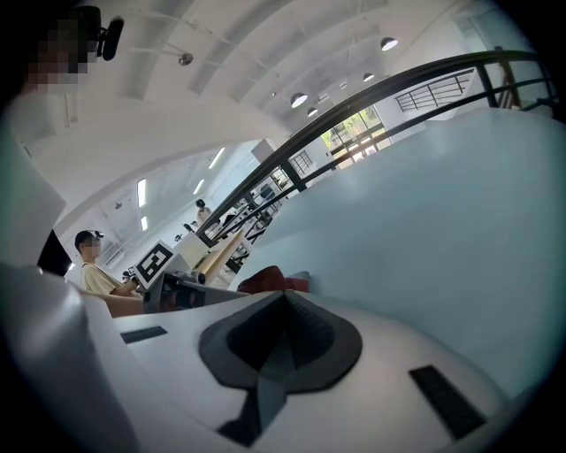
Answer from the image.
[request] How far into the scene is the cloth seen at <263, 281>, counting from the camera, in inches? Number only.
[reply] 5.9
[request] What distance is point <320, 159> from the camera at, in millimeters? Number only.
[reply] 6485
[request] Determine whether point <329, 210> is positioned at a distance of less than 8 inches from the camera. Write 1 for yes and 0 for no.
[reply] 0
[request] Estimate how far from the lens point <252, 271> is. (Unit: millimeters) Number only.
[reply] 339
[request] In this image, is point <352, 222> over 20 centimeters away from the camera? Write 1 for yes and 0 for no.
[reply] 1
